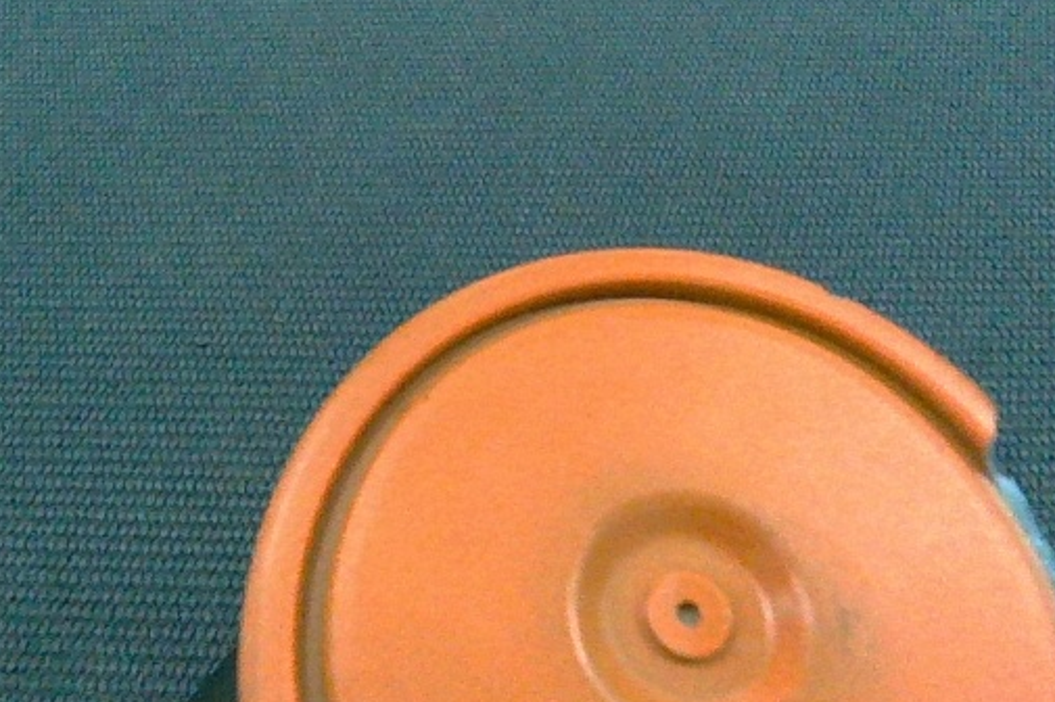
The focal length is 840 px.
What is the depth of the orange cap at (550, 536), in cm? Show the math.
Real size ≈ 5.7 cm
Edge pixels: (260, 536), (1024, 536)
Size in the image = 1024 − 260 = 764 px
Depth = focal length × real size ÷ size in the image = 840 × 5.7 ÷ 764 = 6.3 cm
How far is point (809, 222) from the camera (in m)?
0.157
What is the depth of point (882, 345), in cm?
6.5
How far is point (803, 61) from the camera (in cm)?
17.8
